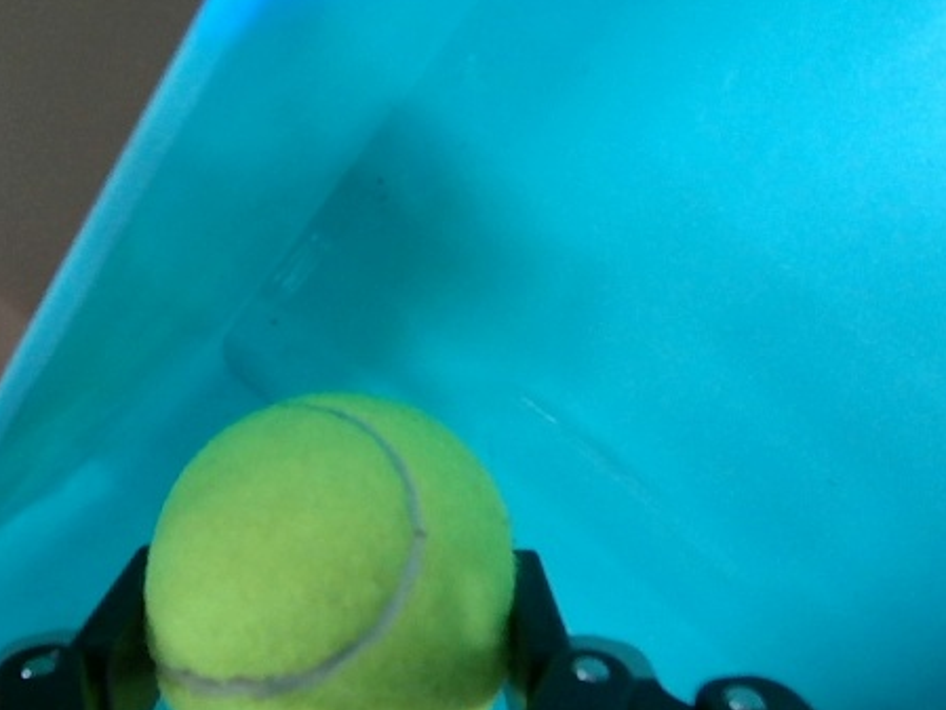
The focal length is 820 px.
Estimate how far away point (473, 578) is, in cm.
12.7
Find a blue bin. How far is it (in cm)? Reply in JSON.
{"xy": [609, 125], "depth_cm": 16.7}
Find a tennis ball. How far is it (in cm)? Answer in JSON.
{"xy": [329, 584], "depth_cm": 12.1}
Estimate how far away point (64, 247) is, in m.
0.219
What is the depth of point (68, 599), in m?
0.157
